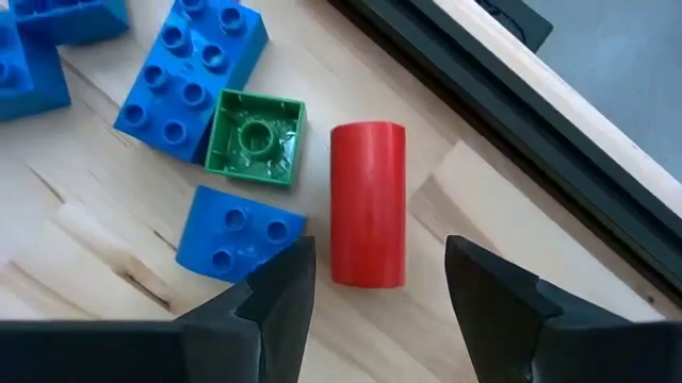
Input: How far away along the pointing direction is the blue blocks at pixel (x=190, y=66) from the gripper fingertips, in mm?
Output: 43 millimeters
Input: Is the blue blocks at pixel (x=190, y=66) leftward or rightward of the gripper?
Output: Left
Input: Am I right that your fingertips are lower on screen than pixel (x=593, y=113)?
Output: Yes
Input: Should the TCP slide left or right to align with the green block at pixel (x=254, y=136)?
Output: Left
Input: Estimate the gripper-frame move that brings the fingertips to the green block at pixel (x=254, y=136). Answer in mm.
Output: Left: 46 millimeters, up: 30 millimeters, forward: 35 millimeters
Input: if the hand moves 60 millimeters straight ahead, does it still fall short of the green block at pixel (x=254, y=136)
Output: No
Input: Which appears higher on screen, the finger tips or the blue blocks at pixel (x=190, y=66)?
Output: The blue blocks at pixel (x=190, y=66)
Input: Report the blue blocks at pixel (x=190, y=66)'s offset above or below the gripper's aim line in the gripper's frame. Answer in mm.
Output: Up: 55 millimeters
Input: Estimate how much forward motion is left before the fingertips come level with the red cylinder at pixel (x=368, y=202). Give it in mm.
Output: 19 millimeters
